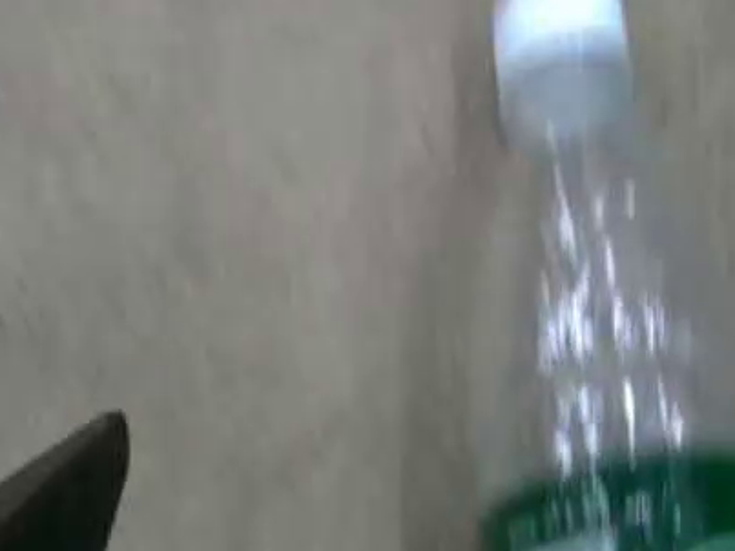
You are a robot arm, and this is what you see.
What distance separates the spot at column 214, row 124 from the camera? Report lengths in inches.
Roughly 8.6 inches from the viewpoint.

Tell me the distance from the viewpoint to the spot at column 77, row 143. Report lengths in inches.
Looks like 8.5 inches.

Would the spot at column 434, row 376 be farther from the viewpoint than the spot at column 655, row 477? (yes/no)
Yes

Am I right that the spot at column 301, row 395 is closer to the camera than the spot at column 568, row 451, or not? (yes/no)
No

How far off is the spot at column 695, row 218 from whoever took this picture? Report lengths in inches.
That's 8.8 inches.

